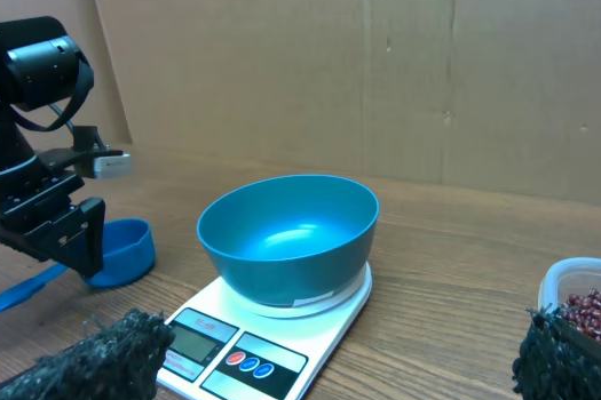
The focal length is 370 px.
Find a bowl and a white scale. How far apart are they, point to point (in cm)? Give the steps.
Bowl: pixel (285, 231), depth ≈ 42.4 cm
White scale: pixel (250, 352), depth ≈ 30.1 cm
Difference across the image ≈ 8.8 cm
Depth difference = 42.4 - 30.1 = 12.3 cm
Total distance = √(difference across the image² + depth difference²) = √(8.8² + 12.3²) = 15.1 cm
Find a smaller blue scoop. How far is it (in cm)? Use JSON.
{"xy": [129, 254], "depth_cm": 41.1}
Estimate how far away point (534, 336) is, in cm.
9.2
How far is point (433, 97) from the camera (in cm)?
59.0
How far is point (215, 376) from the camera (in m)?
0.29
